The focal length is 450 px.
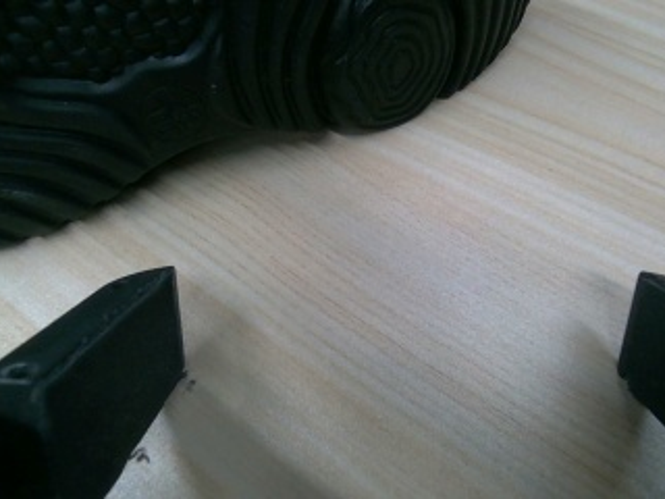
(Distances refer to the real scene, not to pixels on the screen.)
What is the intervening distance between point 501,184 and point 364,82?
0.144 feet

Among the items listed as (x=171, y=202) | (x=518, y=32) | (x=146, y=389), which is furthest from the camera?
(x=518, y=32)

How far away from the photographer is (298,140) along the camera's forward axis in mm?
125

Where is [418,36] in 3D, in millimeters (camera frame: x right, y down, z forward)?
(20, -49, 103)

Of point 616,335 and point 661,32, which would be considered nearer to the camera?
point 616,335

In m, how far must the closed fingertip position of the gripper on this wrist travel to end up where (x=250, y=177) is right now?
0.045

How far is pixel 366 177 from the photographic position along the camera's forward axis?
0.118 metres

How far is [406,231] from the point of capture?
11.1 centimetres

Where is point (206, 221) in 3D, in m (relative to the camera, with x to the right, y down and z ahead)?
(-0.031, -0.007, 0.115)

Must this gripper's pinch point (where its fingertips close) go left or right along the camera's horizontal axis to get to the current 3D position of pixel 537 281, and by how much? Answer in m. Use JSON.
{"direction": "right", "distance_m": 0.033}

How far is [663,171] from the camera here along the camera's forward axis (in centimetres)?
11.5

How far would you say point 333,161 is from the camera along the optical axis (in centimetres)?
12.1

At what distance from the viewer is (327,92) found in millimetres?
104

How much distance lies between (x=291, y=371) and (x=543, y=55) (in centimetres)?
11.9

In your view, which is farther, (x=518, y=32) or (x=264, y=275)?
(x=518, y=32)

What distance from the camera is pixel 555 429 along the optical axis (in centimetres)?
8.9

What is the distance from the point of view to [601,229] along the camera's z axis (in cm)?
10.8

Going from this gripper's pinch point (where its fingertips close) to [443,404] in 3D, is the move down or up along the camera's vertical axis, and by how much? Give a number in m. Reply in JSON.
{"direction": "down", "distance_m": 0.026}

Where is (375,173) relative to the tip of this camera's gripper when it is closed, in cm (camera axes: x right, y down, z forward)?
(-0.3, -2.6, 0.7)

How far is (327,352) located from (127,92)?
0.066 metres

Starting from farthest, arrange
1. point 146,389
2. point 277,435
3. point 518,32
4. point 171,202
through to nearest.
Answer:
point 518,32, point 171,202, point 277,435, point 146,389

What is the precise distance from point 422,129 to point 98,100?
0.079 metres

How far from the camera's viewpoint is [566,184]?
115 mm

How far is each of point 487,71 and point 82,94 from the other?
107 mm

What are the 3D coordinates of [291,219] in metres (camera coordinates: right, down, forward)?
(-0.010, -0.008, 0.114)

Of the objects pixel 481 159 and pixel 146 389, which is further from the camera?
pixel 481 159

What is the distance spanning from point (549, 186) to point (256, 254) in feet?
0.252
